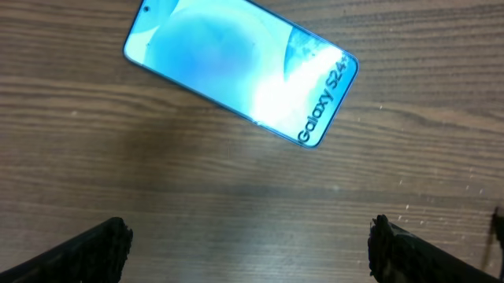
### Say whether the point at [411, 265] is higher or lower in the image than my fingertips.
lower

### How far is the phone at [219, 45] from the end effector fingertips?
133 millimeters

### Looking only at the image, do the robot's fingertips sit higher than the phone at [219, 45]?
no

